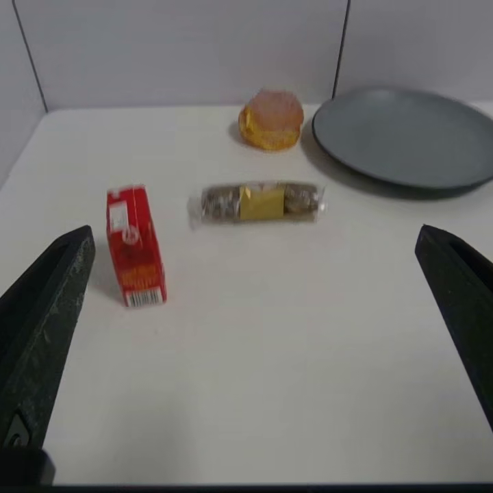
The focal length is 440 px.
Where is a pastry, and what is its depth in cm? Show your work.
Pixel: (270, 119)
Endpoints: (238, 120), (302, 120)
Span in pixels = 302 - 238 = 64 px
Actual span ~ 7.5 cm
Depth = focal length * actual span / span in pixels = 440 * 7.5 / 64 = 51.6 cm
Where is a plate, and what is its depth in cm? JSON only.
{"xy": [413, 136], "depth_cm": 53.3}
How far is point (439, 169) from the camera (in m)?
0.482
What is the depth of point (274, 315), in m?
0.360
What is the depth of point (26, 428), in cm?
7.6
